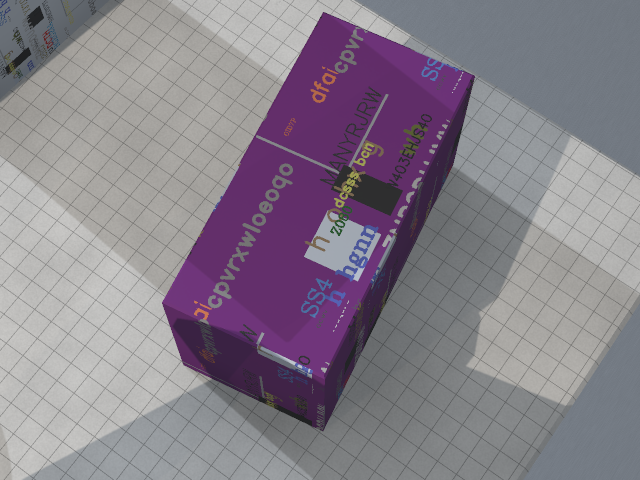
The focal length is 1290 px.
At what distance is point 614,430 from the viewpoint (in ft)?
4.637

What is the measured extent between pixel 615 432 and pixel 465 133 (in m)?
0.956

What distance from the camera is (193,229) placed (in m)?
0.514

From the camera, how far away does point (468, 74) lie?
1.485 ft

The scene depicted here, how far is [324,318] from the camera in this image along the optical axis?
420 millimetres

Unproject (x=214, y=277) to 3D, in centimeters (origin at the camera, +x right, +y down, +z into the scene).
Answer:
(-3.5, 1.2, 42.5)

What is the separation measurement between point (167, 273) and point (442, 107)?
0.133 m

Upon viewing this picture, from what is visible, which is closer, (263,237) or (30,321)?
(263,237)

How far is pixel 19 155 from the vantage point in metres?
0.525

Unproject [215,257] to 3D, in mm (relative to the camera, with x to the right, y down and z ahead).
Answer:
(-35, 6, 427)

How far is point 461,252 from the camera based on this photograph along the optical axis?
0.511 meters

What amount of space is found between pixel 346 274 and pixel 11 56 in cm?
18.4

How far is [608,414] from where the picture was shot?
4.658 feet

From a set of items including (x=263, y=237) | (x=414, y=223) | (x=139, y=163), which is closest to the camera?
(x=263, y=237)

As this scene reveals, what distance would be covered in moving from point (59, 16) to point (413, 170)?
0.178m

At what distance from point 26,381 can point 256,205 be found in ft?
0.412

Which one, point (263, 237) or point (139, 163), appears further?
point (139, 163)

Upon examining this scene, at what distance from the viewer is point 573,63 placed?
157.8 centimetres

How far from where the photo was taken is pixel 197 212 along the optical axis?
517 millimetres

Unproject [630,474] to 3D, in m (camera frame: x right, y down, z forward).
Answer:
(0.337, 0.254, 1.396)

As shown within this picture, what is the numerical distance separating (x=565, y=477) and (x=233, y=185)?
104.0 centimetres

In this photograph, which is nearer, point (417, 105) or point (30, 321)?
point (417, 105)

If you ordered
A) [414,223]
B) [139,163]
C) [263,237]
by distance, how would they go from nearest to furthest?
1. [263,237]
2. [414,223]
3. [139,163]
